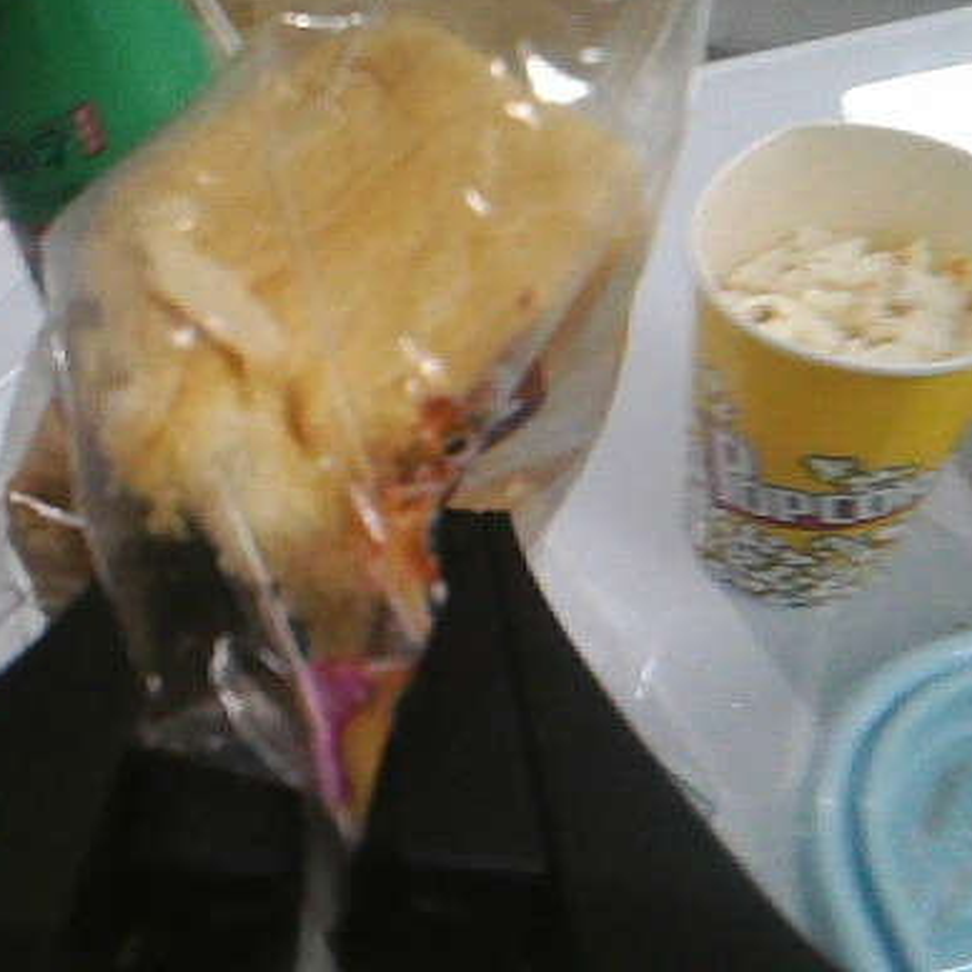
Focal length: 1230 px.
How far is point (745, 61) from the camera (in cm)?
76.3
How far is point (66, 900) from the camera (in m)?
0.064
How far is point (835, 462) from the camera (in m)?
0.432
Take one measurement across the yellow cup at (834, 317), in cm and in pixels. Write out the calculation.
Real span ≈ 19.0 cm
Edge pixels: (690, 531), (951, 145)
Span in the image = √((951 - 690)² + (531 - 145)²) = 466 px
